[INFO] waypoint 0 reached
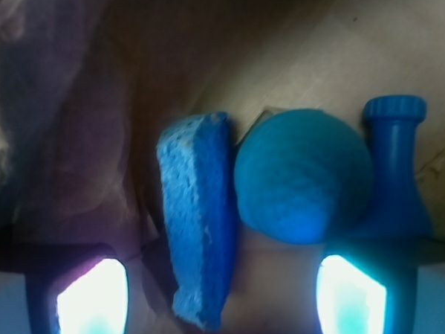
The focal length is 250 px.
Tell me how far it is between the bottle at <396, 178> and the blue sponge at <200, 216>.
0.063 m
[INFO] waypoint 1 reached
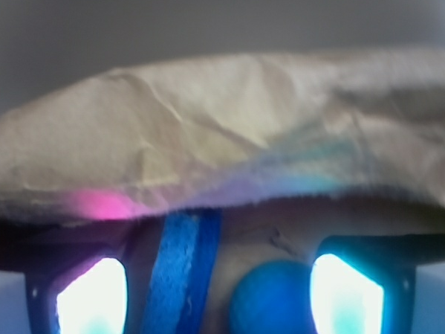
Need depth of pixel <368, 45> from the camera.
0.171 m
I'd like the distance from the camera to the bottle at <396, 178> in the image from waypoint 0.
0.077 m
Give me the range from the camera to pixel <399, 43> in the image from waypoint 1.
0.172 m
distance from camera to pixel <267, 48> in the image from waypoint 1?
0.173 m
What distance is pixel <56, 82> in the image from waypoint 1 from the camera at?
0.170 m
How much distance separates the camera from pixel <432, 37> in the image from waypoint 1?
0.175 m
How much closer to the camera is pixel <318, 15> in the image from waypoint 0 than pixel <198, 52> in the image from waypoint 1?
0.089 m
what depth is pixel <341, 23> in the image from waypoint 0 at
0.082 m
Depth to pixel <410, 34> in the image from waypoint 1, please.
0.176 m
